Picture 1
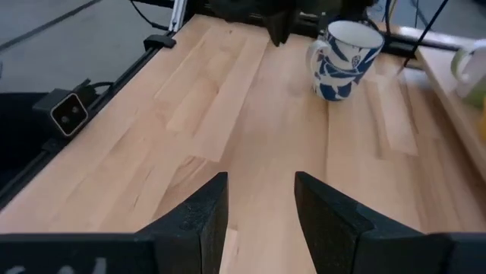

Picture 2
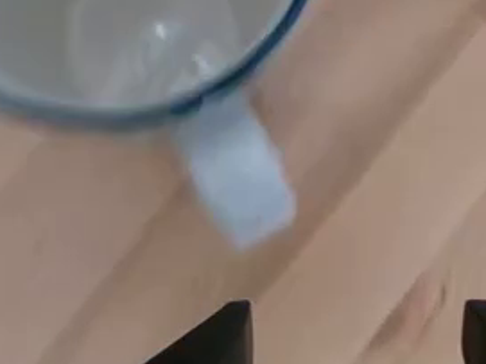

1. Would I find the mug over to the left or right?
Left.
